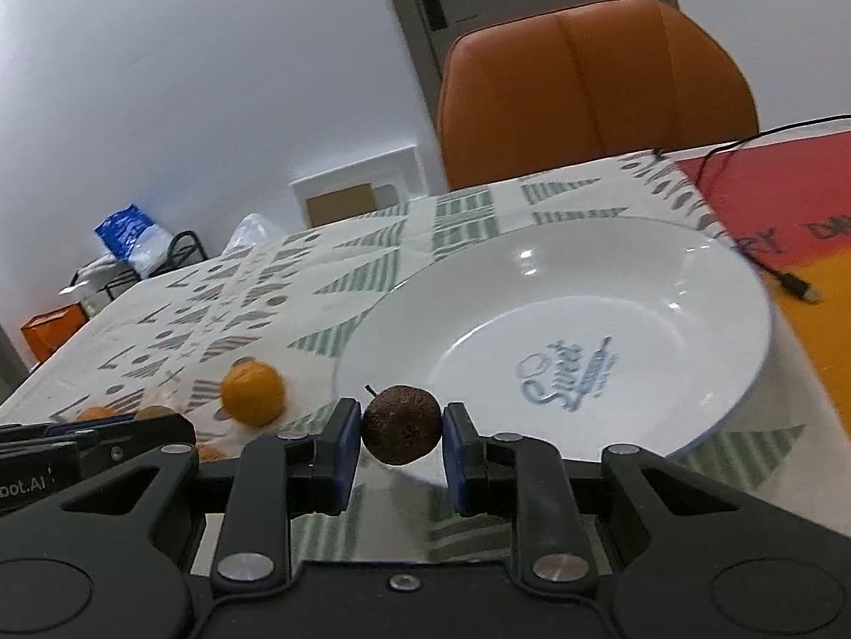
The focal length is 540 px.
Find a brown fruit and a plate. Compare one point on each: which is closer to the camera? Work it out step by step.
Brown fruit: pixel (401, 424), depth ≈ 12.8 cm
Plate: pixel (642, 284), depth ≈ 27.6 cm
Depths: 12.8 < 27.6
Answer: brown fruit
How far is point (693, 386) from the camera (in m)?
0.202
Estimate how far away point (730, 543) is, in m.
0.054
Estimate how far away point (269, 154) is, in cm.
183.0
